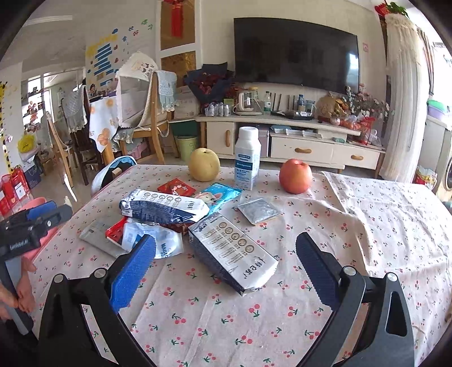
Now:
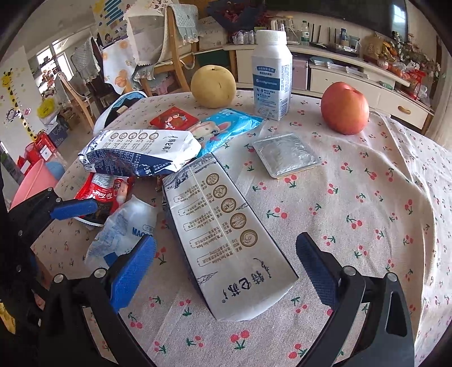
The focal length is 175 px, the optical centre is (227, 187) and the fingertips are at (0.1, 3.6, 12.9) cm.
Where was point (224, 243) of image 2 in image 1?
[237, 253]
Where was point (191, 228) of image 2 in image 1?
[217, 249]
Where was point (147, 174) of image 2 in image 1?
[177, 221]
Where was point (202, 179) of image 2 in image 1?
[216, 225]
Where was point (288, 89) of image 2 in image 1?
[257, 168]
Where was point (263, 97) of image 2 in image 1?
[241, 175]
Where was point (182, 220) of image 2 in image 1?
[210, 246]
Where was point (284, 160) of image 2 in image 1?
[258, 214]
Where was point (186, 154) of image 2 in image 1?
[202, 212]
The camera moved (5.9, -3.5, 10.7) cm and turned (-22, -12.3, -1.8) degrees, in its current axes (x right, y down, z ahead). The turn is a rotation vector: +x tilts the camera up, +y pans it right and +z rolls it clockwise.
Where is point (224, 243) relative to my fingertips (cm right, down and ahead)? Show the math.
Match in image 1: (237, 253)
Lens distortion: too large to triangulate
Estimated depth ≈ 10.3 cm
Right of the camera = (x - centre x) * depth / focal length = (224 - 227) * 10.3 / 175 = -0.2 cm
Down from the camera = (y - centre y) * depth / focal length = (243 - 187) * 10.3 / 175 = 3.3 cm
Offset = (right, down, depth) - fingertips = (-0.2, 3.3, 10.3) - (0.1, 3.6, 12.9) = (-0.3, -0.3, -2.6) cm
Between the fingers? yes
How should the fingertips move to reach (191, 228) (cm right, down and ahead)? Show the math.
Match in image 1: (217, 249)
Lens distortion: small
Without the rotation = (217, 249) rotated by (22, 12.3, 1.8) degrees = (254, 180)
Disparity in x = 254 - 191 = 63 px
Pixels from centre = 254 - 227 = 27 px
Depth = (focal length * move right - pixels from centre * move ahead) / disparity = (175 * 5.9 - 27 * 10.7) / 63 = (1032.5 - 288.9) / 63 = 743.6 / 63 = 11.8 cm
Right of the camera ≈ -2.5 cm
Down from the camera ≈ 2.9 cm
Offset = (right, down, depth) - fingertips = (-2.5, 2.9, 11.8) - (0.1, 3.6, 12.9) = (-2.6, -0.7, -1.1) cm
Between the fingers? maybe
